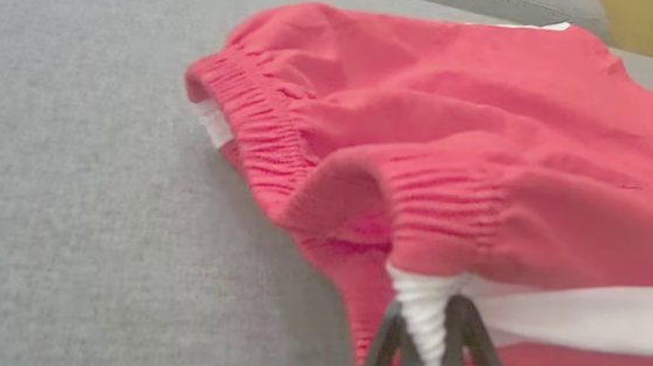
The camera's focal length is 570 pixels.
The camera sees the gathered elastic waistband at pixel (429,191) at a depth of 103 mm.
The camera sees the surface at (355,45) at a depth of 269 mm.
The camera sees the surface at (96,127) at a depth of 231 mm.
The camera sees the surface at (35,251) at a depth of 185 mm.
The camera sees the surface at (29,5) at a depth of 293 mm.
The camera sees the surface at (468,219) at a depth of 101 mm.
